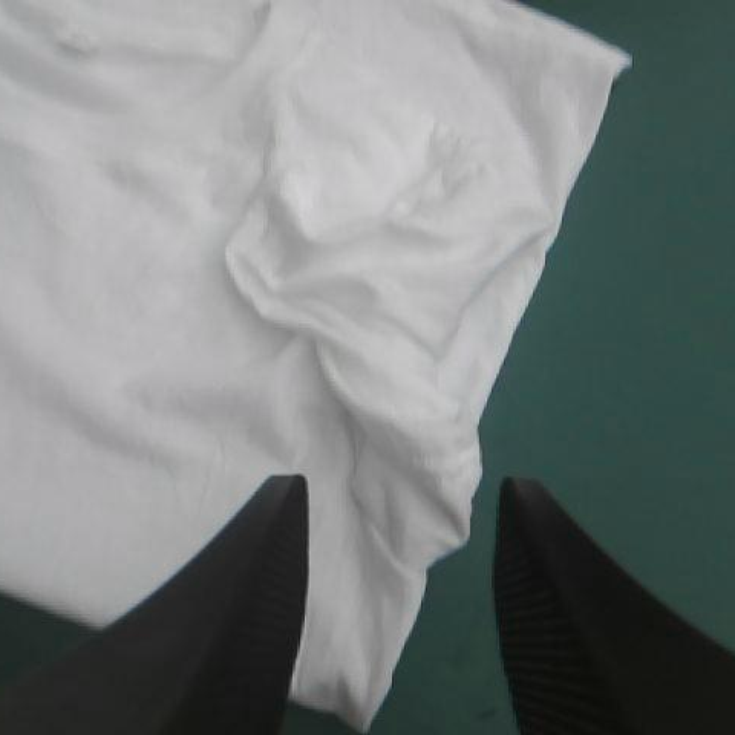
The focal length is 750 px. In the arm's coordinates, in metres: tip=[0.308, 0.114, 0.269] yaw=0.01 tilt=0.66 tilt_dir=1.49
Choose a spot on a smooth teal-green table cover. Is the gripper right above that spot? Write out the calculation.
Smooth teal-green table cover: at (691, 389)
Spot straight below the gripper: (364, 547)
Gap right in the picture ~ 0.138 m
Gap up in the picture ~ 0.068 m
Picture right, in the arm's axes = (cos(yaw), sin(yaw)) = (cos(0.01), sin(0.01)) = (1.000, 0.010)
Picture up, in the arm's axes = (-sin(yaw), cos(yaw)) = (-0.010, 1.000)
Move = gap right * picture right + gap up * picture up = 0.138 * (1.000, 0.010) + 0.068 * (-0.010, 1.000) = (0.137, 0.069) m
Target = tip + move = (0.308, 0.114) + (0.137, 0.069) = (0.445, 0.183) m
Distance to move = sqrt(0.137**2 + 0.069**2) = 0.153 m
Lined up (within 0.02 m)? 0.153 >= 0.02, so no
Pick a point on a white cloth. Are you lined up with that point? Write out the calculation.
White cloth: at (228, 241)
Spot straight below the gripper: (364, 547)
Gap right in the picture ~ -0.060 m
Gap up in the picture ~ 0.123 m
Picture right, in the arm's axes = (cos(yaw), sin(yaw)) = (cos(0.01), sin(0.01)) = (1.000, 0.010)
Picture up, in the arm's axes = (-sin(yaw), cos(yaw)) = (-0.010, 1.000)
Move = gap right * picture right + gap up * picture up = -0.060 * (1.000, 0.010) + 0.123 * (-0.010, 1.000) = (-0.061, 0.122) m
Target = tip + move = (0.308, 0.114) + (-0.061, 0.122) = (0.247, 0.236) m
Distance to move = sqrt((-0.061)**2 + 0.122**2) = 0.136 m
Lined up (within 0.02 m)? 0.136 >= 0.02, so no
